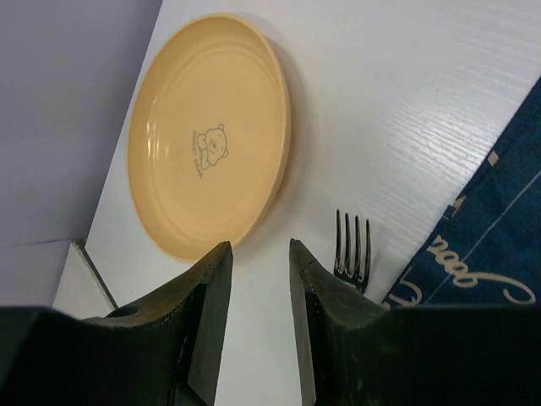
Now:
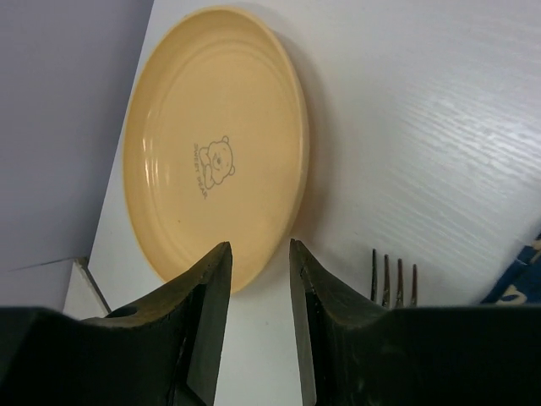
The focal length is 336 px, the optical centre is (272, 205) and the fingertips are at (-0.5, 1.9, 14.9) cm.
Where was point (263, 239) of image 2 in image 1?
[251, 209]
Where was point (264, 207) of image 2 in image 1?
[251, 183]
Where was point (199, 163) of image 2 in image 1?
[197, 148]
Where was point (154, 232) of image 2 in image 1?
[153, 208]
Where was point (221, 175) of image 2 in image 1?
[216, 157]
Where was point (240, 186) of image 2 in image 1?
[232, 166]
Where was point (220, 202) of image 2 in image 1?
[213, 181]
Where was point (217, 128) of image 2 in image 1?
[215, 118]
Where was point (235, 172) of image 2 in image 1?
[228, 154]
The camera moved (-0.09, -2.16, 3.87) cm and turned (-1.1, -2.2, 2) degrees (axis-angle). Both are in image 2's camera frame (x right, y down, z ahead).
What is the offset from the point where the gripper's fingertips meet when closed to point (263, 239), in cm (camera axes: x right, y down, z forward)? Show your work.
Same point in image 1: (251, 209)
Lens distortion: small
Corrected for the turn = (251, 209) rotated by (1.1, 2.2, -2) degrees = (264, 203)
Disparity in y = 203 - 239 = -36 px
Pixels from centre = 203 - 205 = -2 px
Depth = (focal length · move down - pixels from centre · move ahead) / disparity = (336 · (-2.16) - (-2) · 3.87) / (-36) = (-725.76 - (-7.74)) / (-36) = -718.02 / (-36) = 19.9 cm
Right of the camera = (x - centre x) · depth / focal length = (263 - 272) · 19.9 / 336 = -0.5 cm
Down from the camera = (y - centre y) · depth / focal length = (239 - 205) · 19.9 / 336 = 2.0 cm
From the fingertips = (right, down, depth) - fingertips = (-0.5, 2.0, 19.9) - (-0.5, 1.9, 14.9) = (0.0, 0.1, 5.0) cm
Is that point where the fingertips would close? no
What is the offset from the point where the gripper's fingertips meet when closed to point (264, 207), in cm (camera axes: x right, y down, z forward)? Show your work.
Same point in image 1: (251, 183)
Lens distortion: small
Corrected for the turn = (251, 183) rotated by (1.1, 2.2, -2) degrees = (263, 177)
Disparity in y = 177 - 207 = -30 px
Pixels from centre = 177 - 205 = -28 px
Depth = (focal length · move down - pixels from centre · move ahead) / disparity = (336 · (-2.16) - (-28) · 3.87) / (-30) = (-725.76 - (-108.36)) / (-30) = -617.4 / (-30) = 20.6 cm
Right of the camera = (x - centre x) · depth / focal length = (264 - 272) · 20.6 / 336 = -0.5 cm
Down from the camera = (y - centre y) · depth / focal length = (207 - 205) · 20.6 / 336 = 0.1 cm
From the fingertips = (right, down, depth) - fingertips = (-0.5, 0.1, 20.6) - (-0.5, 1.9, 14.9) = (0.0, -1.8, 5.7) cm
Is that point where the fingertips would close? no
